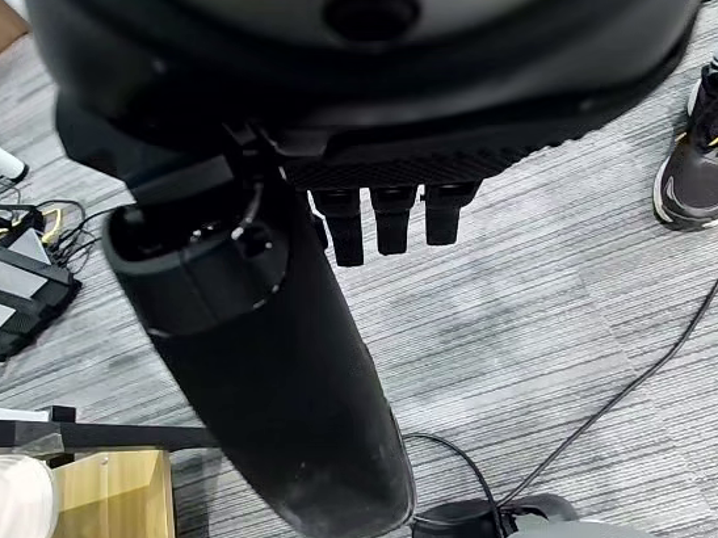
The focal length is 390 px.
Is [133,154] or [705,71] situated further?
[705,71]

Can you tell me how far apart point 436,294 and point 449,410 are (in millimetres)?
164

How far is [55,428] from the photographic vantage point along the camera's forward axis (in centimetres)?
36.5

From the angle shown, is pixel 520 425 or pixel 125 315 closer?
pixel 520 425

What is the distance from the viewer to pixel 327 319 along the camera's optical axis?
0.086 metres

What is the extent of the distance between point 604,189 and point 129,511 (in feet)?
2.507

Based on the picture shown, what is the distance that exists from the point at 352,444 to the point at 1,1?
170.1 centimetres

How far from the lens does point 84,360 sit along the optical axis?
71.4cm

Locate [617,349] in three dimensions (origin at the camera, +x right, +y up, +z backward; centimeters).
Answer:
(31.8, -10.0, -49.7)

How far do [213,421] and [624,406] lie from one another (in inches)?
21.17

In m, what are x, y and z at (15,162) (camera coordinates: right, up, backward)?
(-0.823, 0.256, -0.936)

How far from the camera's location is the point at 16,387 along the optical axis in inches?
28.83

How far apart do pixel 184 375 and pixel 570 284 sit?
563mm

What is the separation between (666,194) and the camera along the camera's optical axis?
52.6cm

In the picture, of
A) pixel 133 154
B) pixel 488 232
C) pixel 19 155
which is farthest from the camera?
pixel 19 155

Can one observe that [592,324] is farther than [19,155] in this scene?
No

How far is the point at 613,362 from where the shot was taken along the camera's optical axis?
49.3 centimetres

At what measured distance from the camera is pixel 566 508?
17.53 inches

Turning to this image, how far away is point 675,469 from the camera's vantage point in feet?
1.442

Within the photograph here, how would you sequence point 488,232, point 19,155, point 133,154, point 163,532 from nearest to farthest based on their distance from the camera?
1. point 133,154
2. point 163,532
3. point 488,232
4. point 19,155

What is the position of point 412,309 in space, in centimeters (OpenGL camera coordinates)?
(8.0, -6.0, -59.3)

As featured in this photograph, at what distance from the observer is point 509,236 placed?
0.593 m

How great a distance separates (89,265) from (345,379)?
0.894 meters
